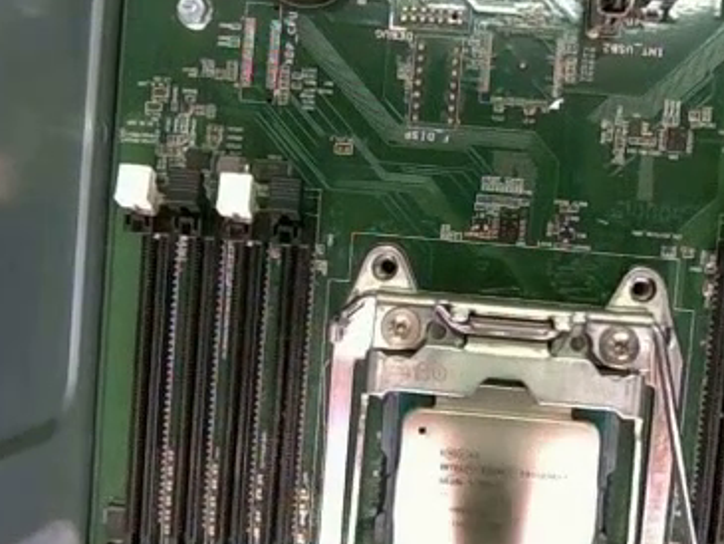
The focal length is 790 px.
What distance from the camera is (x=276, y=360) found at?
17.4cm

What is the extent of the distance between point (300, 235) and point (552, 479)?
0.073m

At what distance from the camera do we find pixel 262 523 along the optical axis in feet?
0.579

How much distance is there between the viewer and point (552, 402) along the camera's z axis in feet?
0.527

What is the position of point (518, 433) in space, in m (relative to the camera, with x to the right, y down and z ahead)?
(0.033, 0.034, 0.161)

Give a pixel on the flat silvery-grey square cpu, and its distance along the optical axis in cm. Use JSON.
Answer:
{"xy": [496, 479], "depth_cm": 16.2}

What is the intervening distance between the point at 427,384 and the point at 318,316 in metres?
0.029

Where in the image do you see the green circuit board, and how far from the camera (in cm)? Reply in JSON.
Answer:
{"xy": [469, 96], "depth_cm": 16.9}

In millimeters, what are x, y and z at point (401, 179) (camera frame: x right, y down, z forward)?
(9, -20, 172)

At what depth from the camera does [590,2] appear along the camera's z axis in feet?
0.536

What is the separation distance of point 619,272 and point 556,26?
2.16 inches

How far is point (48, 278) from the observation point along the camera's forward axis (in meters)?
0.165

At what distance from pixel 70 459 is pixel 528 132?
4.81 inches

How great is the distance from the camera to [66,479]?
176 millimetres

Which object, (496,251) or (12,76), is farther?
(496,251)

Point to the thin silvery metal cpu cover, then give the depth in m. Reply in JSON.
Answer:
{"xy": [360, 491], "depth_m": 0.173}

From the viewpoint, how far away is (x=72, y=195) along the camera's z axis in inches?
6.77

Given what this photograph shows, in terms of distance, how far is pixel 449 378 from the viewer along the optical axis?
0.163 m
